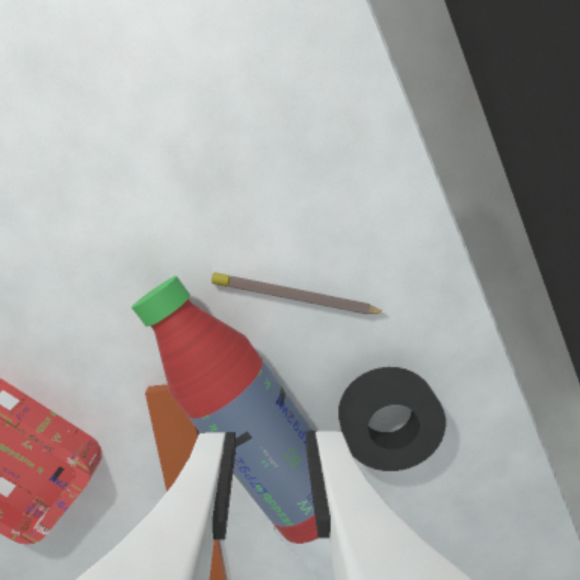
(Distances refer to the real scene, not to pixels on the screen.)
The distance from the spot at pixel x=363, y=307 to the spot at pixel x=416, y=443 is 9.4 centimeters.
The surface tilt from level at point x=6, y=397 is 90°.
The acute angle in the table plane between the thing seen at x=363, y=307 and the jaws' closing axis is 12°.
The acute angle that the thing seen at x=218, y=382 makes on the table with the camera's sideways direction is 58°.
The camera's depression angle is 73°.
